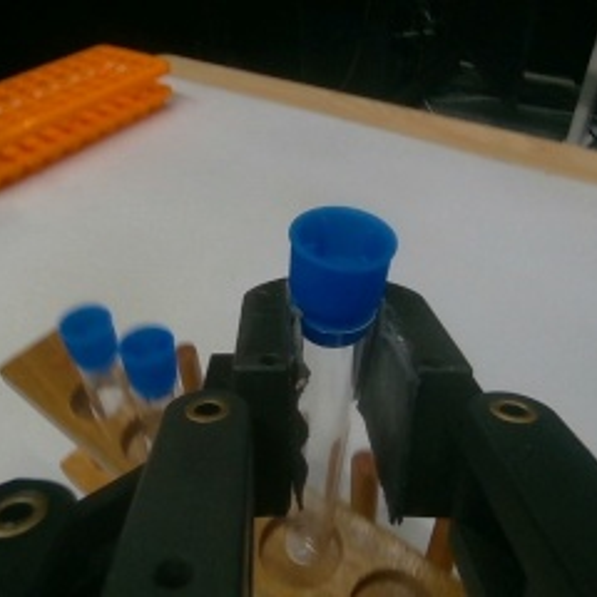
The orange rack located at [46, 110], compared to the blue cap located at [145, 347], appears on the left side in the image.
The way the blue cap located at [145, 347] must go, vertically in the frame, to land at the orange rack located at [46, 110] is up.
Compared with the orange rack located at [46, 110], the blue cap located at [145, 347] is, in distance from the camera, closer.
